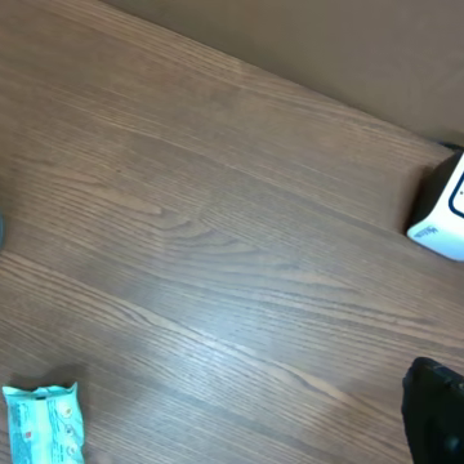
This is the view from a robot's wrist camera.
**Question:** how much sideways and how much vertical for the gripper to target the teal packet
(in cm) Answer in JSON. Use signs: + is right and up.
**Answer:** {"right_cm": -13.5, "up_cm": -26.6}

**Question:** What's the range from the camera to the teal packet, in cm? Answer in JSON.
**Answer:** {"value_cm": 41.1}

